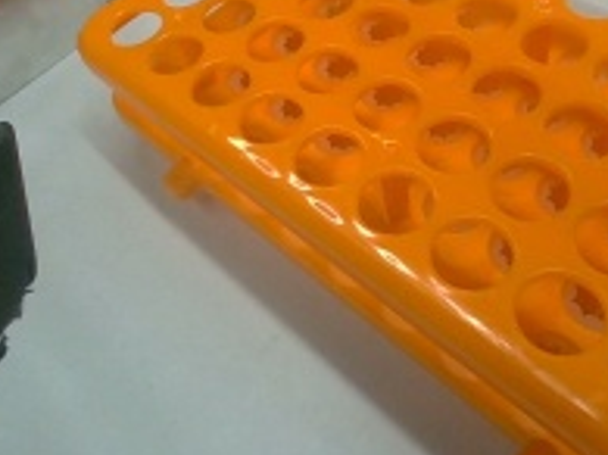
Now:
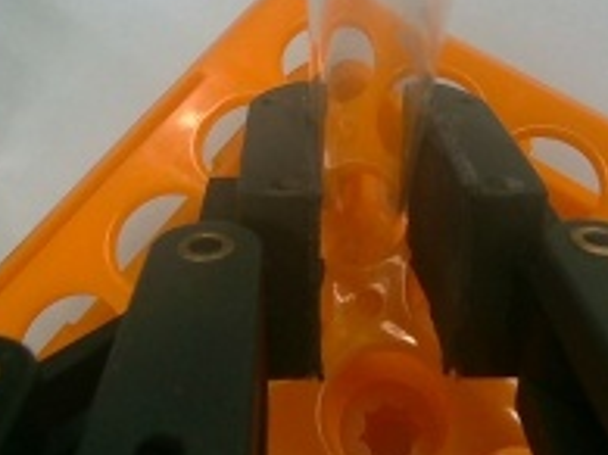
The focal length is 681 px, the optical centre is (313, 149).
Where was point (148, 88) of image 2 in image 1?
out of view
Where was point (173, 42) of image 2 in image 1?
out of view
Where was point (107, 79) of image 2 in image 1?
out of view
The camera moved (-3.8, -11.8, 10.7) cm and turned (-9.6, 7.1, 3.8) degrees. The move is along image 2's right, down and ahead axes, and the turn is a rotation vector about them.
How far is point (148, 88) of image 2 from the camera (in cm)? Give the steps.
Same point in image 1: out of view, so can't triangulate
Depth by eye ≈ 18.7 cm
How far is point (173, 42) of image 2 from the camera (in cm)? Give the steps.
Same point in image 1: out of view, so can't triangulate
Depth by eye ≈ 19.4 cm
